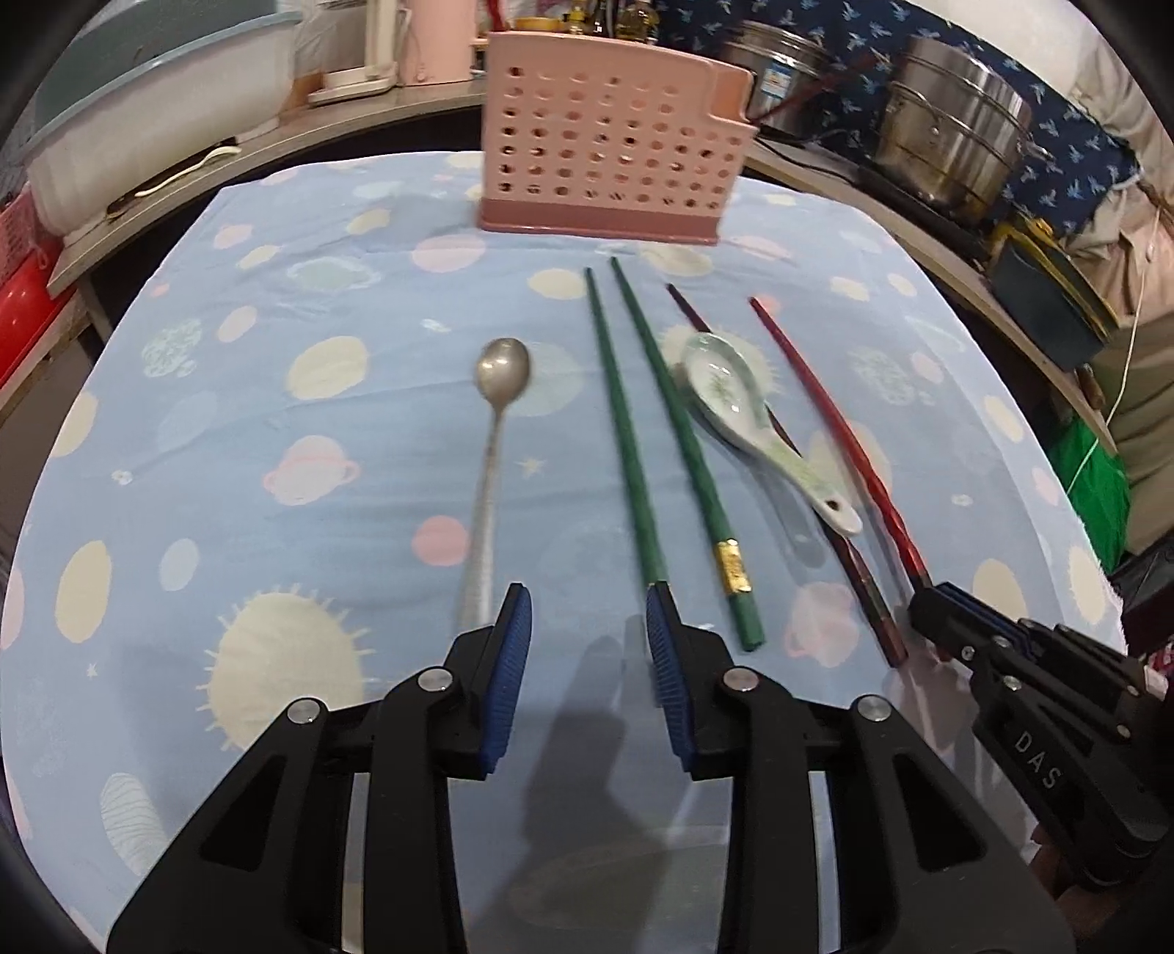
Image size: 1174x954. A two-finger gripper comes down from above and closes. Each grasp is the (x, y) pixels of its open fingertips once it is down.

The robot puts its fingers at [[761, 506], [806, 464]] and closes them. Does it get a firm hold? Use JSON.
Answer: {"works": true}

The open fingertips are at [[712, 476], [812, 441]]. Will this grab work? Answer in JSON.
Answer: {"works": true}

